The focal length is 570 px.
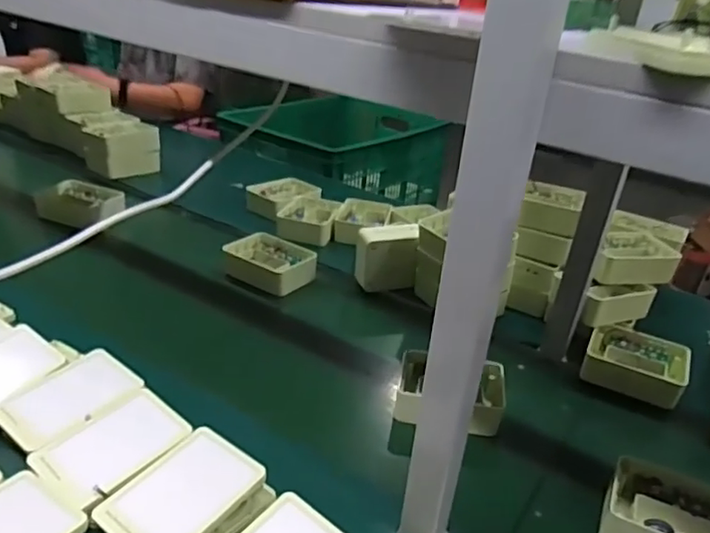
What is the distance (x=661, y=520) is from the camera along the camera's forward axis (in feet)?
1.854

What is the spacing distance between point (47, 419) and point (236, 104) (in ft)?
4.921

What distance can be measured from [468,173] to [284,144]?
1253mm

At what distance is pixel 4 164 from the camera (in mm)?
1710

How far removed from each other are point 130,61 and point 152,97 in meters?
0.327

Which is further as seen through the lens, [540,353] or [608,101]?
[540,353]

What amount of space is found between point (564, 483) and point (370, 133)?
5.089 feet

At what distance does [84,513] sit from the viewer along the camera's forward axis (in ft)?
1.674

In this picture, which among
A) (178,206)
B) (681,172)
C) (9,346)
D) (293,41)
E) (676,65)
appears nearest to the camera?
(676,65)

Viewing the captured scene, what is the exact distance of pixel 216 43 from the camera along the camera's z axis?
187.3cm

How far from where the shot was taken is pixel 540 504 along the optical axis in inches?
24.04

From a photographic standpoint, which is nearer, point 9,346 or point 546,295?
point 9,346

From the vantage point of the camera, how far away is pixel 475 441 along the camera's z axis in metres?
0.726

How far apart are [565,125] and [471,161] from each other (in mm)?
66

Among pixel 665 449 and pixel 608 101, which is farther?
pixel 665 449

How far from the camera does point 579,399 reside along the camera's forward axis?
81.0cm

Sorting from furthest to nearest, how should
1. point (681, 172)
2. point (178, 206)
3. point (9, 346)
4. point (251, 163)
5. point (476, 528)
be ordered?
1. point (251, 163)
2. point (178, 206)
3. point (9, 346)
4. point (476, 528)
5. point (681, 172)

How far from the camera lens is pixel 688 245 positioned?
2.238 metres

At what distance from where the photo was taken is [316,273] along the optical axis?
104.8 cm

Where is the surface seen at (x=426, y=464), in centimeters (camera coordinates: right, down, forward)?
(6.6, 17.9, 49.6)

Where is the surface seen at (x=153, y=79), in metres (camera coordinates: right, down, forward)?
(-0.630, -0.578, 1.970)

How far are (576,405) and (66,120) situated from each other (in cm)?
131.1

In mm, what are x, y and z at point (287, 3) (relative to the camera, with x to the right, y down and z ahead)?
(-49, -199, 479)
